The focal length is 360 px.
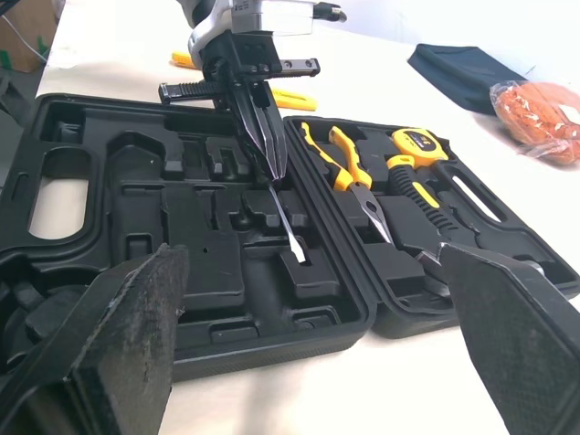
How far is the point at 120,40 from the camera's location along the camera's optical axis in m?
0.45

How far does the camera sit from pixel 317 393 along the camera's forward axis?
184 mm

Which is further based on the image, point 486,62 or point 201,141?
point 486,62

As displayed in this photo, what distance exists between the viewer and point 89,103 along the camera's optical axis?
28.1 cm

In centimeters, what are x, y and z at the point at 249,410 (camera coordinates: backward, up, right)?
(-16.9, -9.1, -1.9)

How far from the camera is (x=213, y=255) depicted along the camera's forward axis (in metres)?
0.21

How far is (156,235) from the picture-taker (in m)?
0.22

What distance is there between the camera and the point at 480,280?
7.9 cm

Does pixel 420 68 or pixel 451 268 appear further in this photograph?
pixel 420 68

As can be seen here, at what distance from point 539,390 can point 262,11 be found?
0.21 metres

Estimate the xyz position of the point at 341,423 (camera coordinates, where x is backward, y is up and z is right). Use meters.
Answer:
(-0.177, -0.102, 0.025)

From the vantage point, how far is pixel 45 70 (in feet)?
1.14

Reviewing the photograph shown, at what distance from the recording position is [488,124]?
59.1 cm

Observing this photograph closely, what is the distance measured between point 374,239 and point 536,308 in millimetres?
199

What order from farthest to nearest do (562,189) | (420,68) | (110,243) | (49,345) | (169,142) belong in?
(420,68)
(562,189)
(169,142)
(110,243)
(49,345)

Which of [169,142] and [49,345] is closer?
[49,345]

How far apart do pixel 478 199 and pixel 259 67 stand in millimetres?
226

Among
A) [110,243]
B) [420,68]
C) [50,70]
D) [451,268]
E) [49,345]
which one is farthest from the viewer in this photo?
[420,68]

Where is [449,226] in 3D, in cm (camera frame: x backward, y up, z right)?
(-28.0, -0.7, 12.4)

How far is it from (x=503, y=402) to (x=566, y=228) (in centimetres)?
42.1

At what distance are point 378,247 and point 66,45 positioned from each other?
1.334 ft

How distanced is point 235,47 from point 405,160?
187mm

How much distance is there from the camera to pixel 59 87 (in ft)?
1.09
